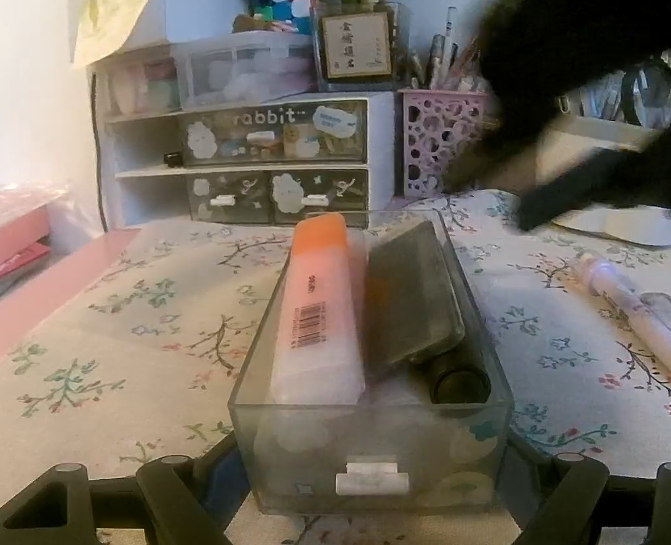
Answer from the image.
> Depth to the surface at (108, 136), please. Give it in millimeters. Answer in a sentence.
The surface at (108, 136) lies at roughly 371 millimetres from the camera.
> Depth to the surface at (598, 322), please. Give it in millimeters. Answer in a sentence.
The surface at (598, 322) lies at roughly 222 millimetres from the camera.
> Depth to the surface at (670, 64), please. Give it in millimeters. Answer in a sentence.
The surface at (670, 64) lies at roughly 283 millimetres from the camera.
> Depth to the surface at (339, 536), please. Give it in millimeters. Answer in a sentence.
The surface at (339, 536) lies at roughly 125 millimetres from the camera.
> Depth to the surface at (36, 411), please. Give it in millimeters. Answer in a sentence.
The surface at (36, 411) lies at roughly 180 millimetres from the camera.
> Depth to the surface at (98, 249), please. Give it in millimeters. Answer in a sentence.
The surface at (98, 249) lies at roughly 360 millimetres from the camera.
